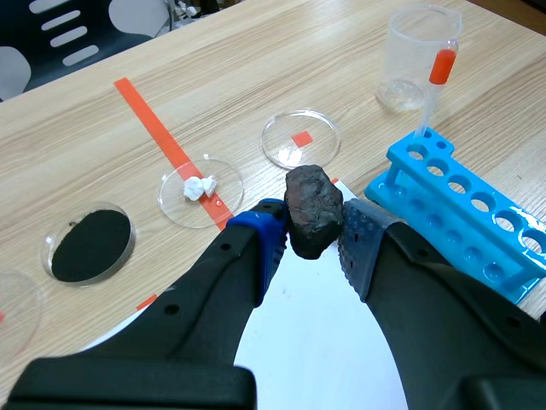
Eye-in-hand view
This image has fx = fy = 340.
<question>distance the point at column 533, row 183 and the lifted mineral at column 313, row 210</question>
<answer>About 33.3 cm</answer>
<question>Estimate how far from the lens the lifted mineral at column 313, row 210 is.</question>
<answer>About 14.1 cm</answer>
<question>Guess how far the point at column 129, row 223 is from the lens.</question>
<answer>About 33.6 cm</answer>
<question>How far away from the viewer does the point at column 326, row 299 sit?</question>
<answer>About 29.4 cm</answer>
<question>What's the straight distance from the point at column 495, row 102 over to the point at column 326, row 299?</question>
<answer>About 33.7 cm</answer>
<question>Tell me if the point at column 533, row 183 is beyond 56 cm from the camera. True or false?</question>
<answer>False</answer>
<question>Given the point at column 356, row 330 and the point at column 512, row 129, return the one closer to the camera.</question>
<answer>The point at column 356, row 330</answer>
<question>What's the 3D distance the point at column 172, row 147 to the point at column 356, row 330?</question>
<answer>About 28.5 cm</answer>
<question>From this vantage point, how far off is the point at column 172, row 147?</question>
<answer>About 39.7 cm</answer>
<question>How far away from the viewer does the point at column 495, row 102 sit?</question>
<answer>About 41.5 cm</answer>
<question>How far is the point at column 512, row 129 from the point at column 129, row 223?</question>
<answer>About 44.2 cm</answer>
